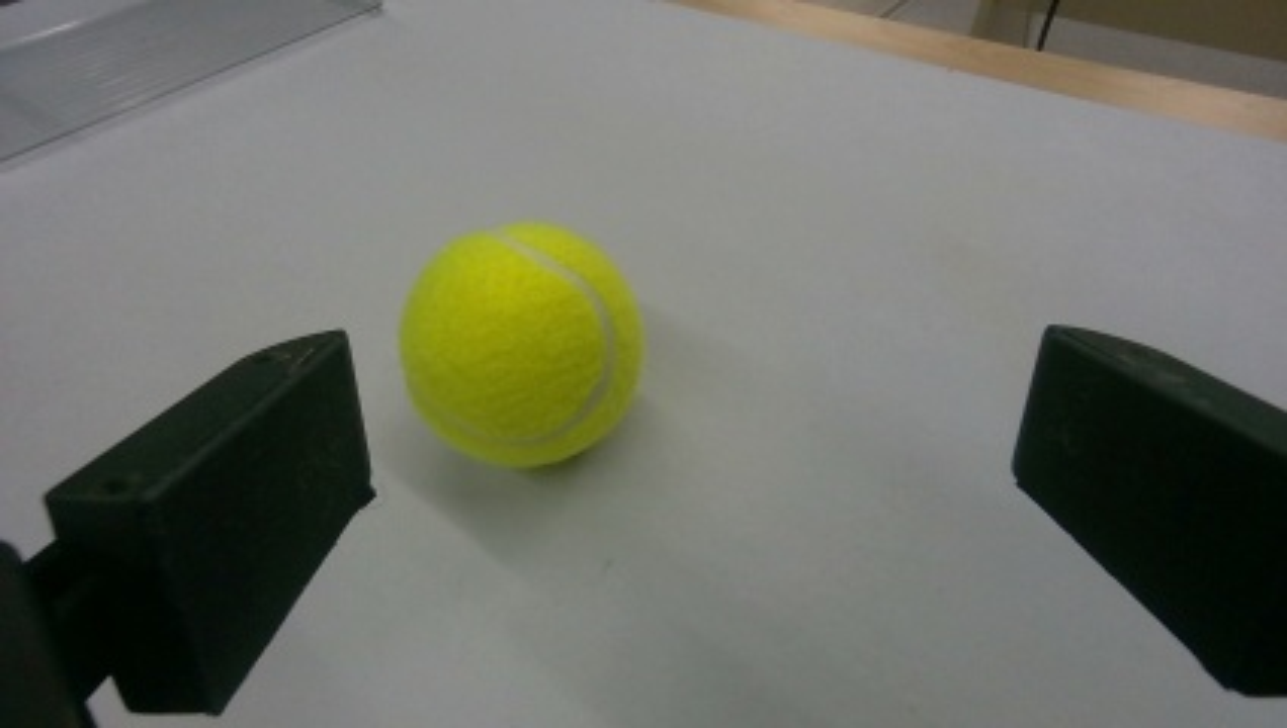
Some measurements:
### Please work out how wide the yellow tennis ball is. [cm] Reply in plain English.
The true width of the yellow tennis ball is 6.1 cm.

